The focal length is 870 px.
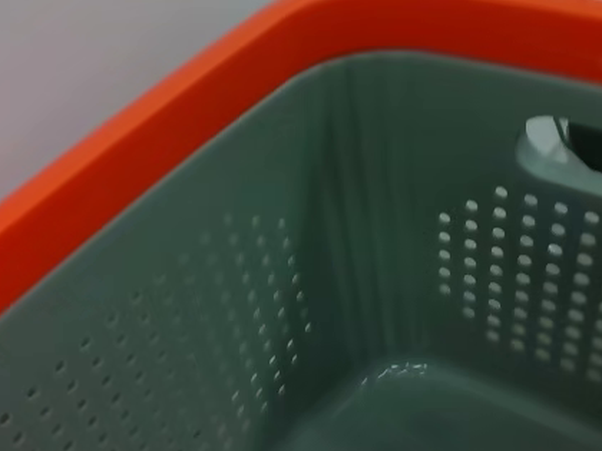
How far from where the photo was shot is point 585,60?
0.825 ft

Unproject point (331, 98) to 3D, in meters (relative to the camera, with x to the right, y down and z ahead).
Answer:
(0.010, -0.042, 0.288)

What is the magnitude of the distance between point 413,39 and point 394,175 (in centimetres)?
5.5

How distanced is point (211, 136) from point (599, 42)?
11.3 cm

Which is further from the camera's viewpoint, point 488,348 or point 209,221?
point 488,348

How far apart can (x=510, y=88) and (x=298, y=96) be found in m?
0.066

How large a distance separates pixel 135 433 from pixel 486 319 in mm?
145

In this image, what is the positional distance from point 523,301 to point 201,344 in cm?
12.3

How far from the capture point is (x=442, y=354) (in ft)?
1.250

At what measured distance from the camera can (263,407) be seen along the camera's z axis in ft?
1.140

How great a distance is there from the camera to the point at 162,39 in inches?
11.22

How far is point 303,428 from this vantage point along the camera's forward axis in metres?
0.374

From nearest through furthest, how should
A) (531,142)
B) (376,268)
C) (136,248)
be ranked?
1. (136,248)
2. (531,142)
3. (376,268)

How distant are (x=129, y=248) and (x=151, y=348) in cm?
4.2

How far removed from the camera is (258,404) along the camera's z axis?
0.344m

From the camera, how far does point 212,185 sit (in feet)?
0.881

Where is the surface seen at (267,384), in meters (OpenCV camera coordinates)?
(-0.013, 0.062, 0.343)

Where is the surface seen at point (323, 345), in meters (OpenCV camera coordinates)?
(0.009, 0.050, 0.361)

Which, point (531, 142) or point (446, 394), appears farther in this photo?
point (446, 394)

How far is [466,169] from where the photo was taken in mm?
300

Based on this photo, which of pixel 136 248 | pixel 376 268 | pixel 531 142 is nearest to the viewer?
pixel 136 248

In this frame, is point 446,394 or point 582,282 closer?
point 582,282

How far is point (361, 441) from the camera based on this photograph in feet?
1.218
